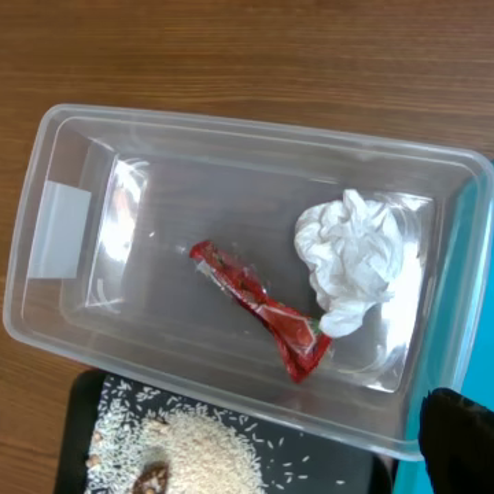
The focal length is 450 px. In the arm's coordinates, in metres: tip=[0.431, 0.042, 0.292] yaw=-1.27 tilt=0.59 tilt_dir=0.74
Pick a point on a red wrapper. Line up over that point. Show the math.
Red wrapper: pixel (301, 342)
Spot straight below the gripper: (301, 315)
Error right in the image ≈ 0.000 m
Error up in the image ≈ -0.022 m
Image right, in the arm's axes = (cos(yaw), sin(yaw)) = (cos(-1.27), sin(-1.27)) = (0.296, -0.955)
Image up, in the arm's axes = (-sin(yaw), cos(yaw)) = (0.955, 0.296)
Move = error right * image right + error up * image up = 0.000 * (0.296, -0.955) + (-0.022) * (0.955, 0.296) = (-0.021, -0.007) m
Goal = tip + move = (0.431, 0.042) + (-0.021, -0.007) = (0.410, 0.035) m
Length of the move = sqrt((-0.021)^2 + (-0.007)^2) = 0.022 m
Lined up already (within 0.02 m)? 0.022 >= 0.02, so no
